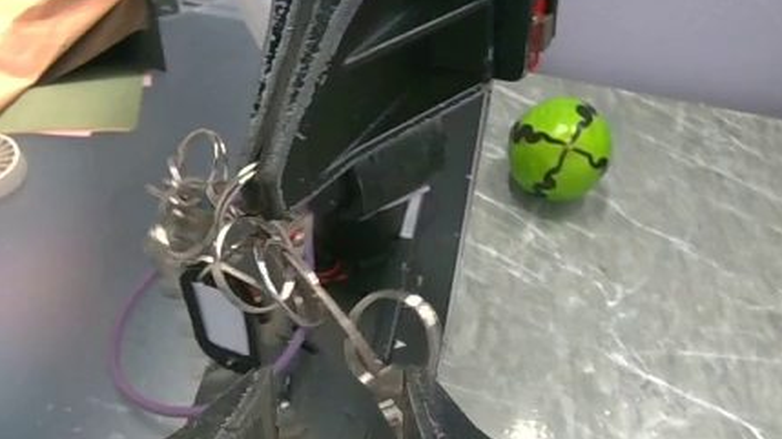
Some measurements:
**Question:** how much distance between gripper fingers and the green ball at <560, 142>
(Unit: inches)
**Answer:** 18 inches

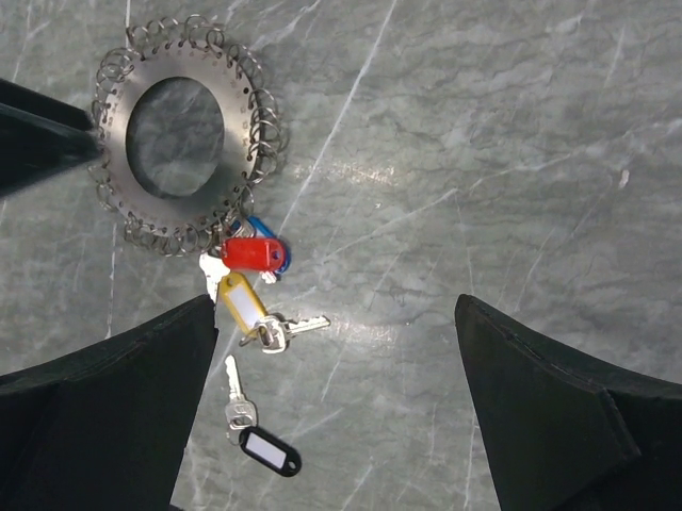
**Question:** how much distance between gripper fingers and the red-tagged key at <259, 254>
(Unit: inches)
**Answer:** 5 inches

